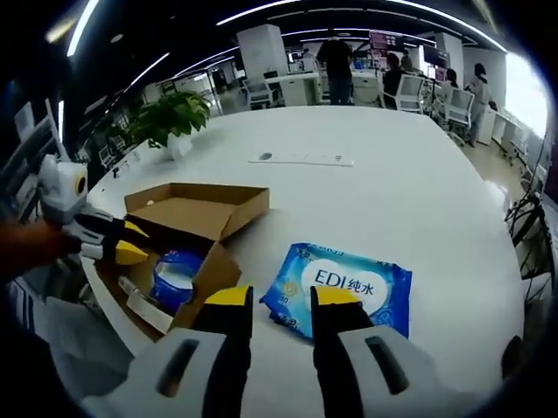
**Question:** delta depth the spot at (270,141) vs the spot at (192,205)?
A) 16.9 cm
B) 11.9 cm
C) 23.8 cm
D) 33.6 cm
**Answer:** C)

**Question:** delta depth the spot at (229,89) vs the spot at (162,131)?
A) 829.8 cm
B) 410.4 cm
**Answer:** B)

**Question:** delta depth the spot at (345,140) vs the spot at (154,220)?
A) 17.0 cm
B) 24.7 cm
C) 11.7 cm
**Answer:** B)

**Question:** How far into the scene is the spot at (207,167), counting from the camera?
A) 526.8 cm
B) 57.2 cm
C) 251.3 cm
D) 119.8 cm
**Answer:** B)

